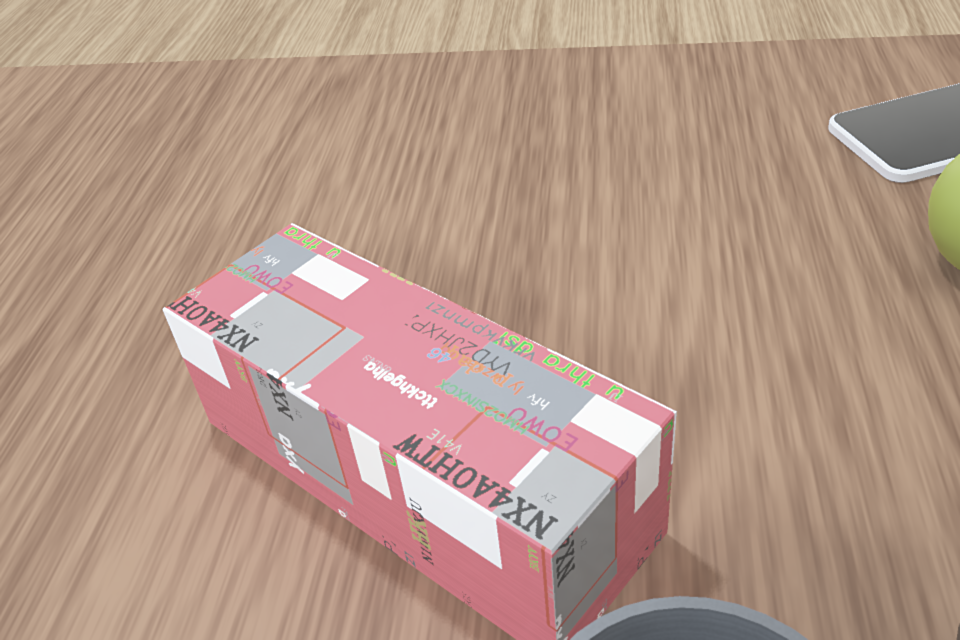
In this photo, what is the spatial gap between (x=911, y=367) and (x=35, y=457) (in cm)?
39.4

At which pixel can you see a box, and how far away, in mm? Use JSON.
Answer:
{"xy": [434, 430], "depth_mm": 317}

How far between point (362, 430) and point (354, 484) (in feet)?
0.129

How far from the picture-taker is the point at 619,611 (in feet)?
0.724

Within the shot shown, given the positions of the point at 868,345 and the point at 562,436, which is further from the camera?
the point at 868,345

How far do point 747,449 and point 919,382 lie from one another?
87mm

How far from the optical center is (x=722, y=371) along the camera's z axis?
1.385 ft

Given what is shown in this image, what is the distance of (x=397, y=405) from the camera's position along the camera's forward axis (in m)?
0.327

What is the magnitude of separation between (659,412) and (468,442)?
65 mm

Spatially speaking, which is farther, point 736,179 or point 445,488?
point 736,179

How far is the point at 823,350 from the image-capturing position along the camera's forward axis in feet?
1.399

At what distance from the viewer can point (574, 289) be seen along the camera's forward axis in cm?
47.4

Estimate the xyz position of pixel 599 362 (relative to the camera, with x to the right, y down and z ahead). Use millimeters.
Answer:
(56, 20, 433)

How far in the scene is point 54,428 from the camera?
17.04 inches

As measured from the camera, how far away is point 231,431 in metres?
0.412

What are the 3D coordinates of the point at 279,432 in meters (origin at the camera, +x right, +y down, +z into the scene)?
(-0.080, 0.045, 0.372)

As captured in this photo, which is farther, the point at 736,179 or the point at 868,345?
the point at 736,179

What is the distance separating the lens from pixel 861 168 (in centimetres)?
53.1
